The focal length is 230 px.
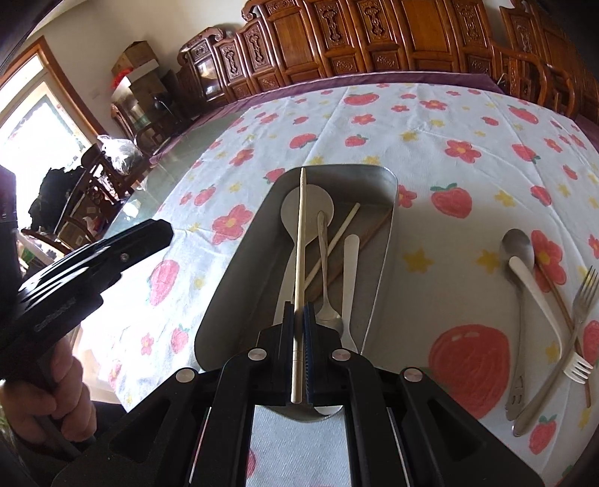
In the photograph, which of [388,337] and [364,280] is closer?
[388,337]

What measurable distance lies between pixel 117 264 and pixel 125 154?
6.190ft

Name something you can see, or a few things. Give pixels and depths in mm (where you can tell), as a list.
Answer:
- white utensil (350, 270): 193 mm
- metal spoon (325, 262): 206 mm
- pale chopstick (300, 232): 162 mm
- brown chopstick (560, 300)
- fork (584, 296)
- grey metal tray (378, 240): 210 mm

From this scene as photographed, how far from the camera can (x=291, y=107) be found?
49.9cm

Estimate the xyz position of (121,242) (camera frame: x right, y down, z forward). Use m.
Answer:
(-0.101, -0.006, 0.104)

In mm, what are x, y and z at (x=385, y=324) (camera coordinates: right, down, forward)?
(69, 57, 167)

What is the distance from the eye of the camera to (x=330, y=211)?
0.231 m

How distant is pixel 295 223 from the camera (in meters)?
0.232

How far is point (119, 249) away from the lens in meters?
0.099

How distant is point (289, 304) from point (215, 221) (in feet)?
0.815

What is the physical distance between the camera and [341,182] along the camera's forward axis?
0.726ft

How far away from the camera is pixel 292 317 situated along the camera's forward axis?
10.6 centimetres

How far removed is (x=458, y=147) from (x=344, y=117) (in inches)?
8.61

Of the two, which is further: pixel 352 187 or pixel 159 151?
pixel 159 151

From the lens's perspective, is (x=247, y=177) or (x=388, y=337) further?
(x=247, y=177)

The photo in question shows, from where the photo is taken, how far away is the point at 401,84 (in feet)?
1.331

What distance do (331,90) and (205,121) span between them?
3.561 ft

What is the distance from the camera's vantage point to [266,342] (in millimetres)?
90
